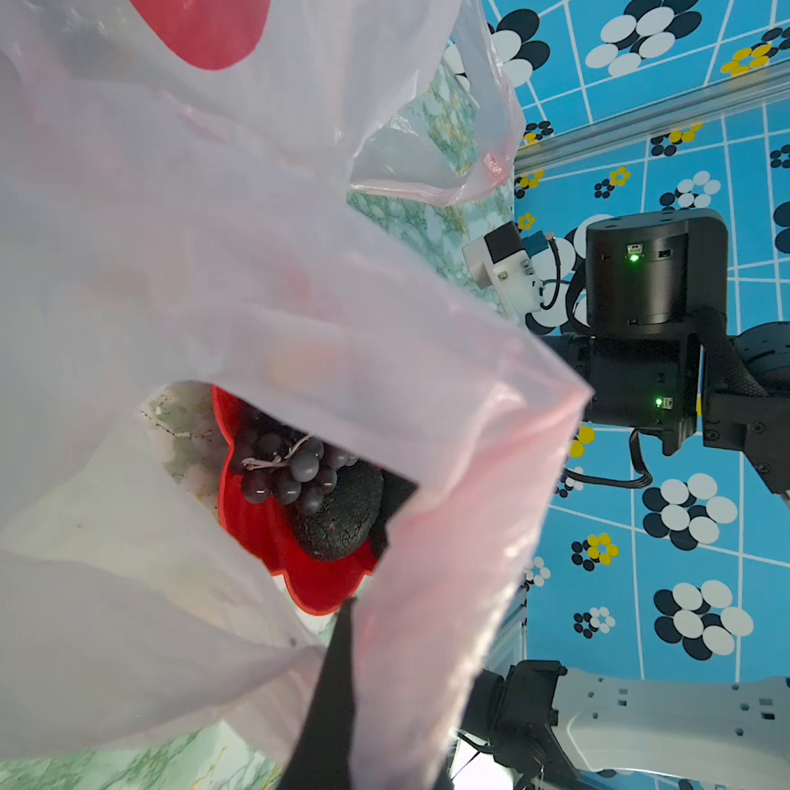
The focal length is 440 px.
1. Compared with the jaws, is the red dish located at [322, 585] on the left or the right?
Hmm, left.
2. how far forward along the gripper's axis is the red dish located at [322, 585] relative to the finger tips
Close to 15.7 centimeters.
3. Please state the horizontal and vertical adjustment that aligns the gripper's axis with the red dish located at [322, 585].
Shift 2.2 centimeters left and 18.4 centimeters down.
